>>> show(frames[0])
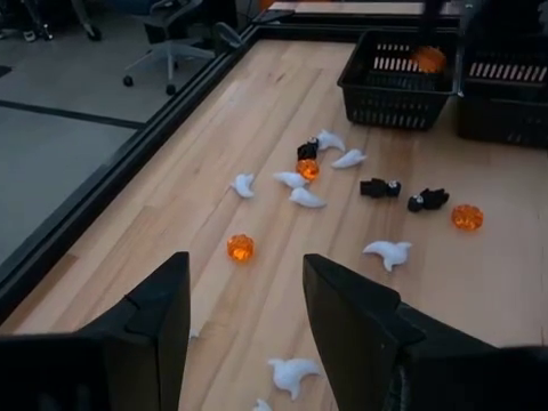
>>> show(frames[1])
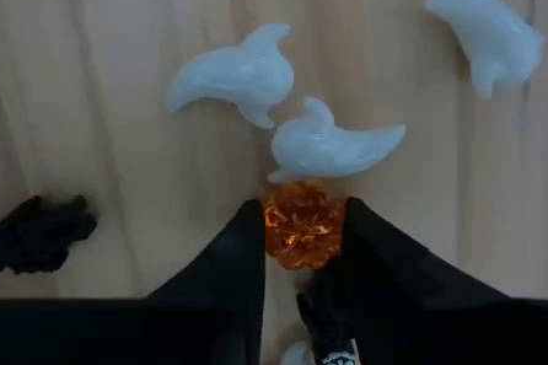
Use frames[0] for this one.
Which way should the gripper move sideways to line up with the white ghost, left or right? right
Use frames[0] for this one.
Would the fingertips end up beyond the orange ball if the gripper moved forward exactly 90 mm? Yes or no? no
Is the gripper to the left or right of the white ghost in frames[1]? right
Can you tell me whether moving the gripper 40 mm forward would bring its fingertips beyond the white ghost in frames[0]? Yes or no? no
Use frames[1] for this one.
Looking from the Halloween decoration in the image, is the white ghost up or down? up
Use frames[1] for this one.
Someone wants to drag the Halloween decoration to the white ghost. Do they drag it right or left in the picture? right
